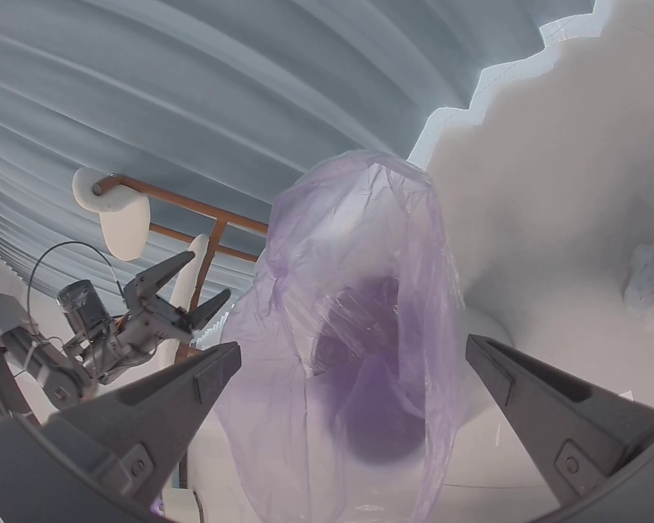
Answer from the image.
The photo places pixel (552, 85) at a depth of 28.7 centimetres.
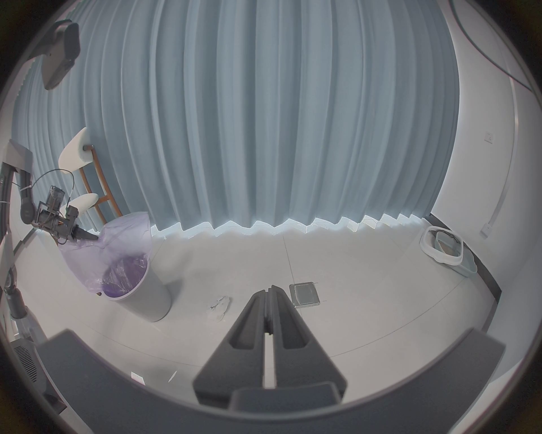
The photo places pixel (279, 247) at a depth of 81.4 centimetres.
